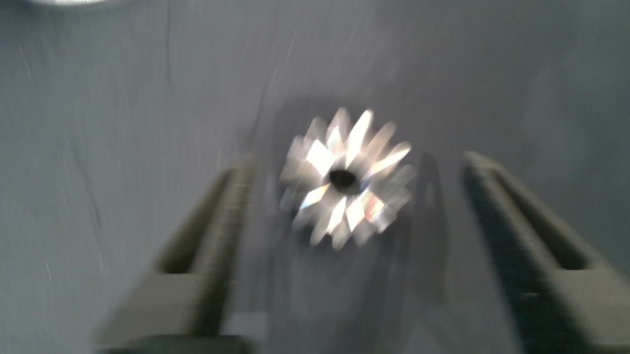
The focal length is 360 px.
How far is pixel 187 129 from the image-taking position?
164 millimetres

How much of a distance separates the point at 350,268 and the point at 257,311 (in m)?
0.05

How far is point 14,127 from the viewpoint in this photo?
0.539ft

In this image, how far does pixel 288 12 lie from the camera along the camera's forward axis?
157 millimetres

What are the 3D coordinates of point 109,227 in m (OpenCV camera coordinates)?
(-0.097, 0.024, 0.172)

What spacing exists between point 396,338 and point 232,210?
13.1 centimetres

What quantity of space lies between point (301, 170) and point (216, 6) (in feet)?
0.27

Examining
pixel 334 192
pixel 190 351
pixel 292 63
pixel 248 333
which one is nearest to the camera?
pixel 190 351

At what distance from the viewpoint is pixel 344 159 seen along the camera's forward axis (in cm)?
13.8

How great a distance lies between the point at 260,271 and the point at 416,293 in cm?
7.8

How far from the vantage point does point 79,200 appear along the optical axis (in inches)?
6.67

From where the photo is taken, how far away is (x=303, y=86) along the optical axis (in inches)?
6.35

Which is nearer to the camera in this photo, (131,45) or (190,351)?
(190,351)

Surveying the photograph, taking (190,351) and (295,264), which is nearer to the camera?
(190,351)

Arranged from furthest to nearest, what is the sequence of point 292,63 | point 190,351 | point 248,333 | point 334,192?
point 248,333 → point 292,63 → point 334,192 → point 190,351

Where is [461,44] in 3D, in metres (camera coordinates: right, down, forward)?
(0.066, -0.059, 0.158)

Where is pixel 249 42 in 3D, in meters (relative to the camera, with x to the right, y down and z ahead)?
(-0.029, -0.059, 0.159)

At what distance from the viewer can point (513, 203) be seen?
0.10 m

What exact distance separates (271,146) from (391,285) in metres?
0.09

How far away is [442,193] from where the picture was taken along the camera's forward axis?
169 millimetres

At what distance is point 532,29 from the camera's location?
0.16 meters

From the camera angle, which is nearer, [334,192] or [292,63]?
[334,192]

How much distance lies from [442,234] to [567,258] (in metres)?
0.09
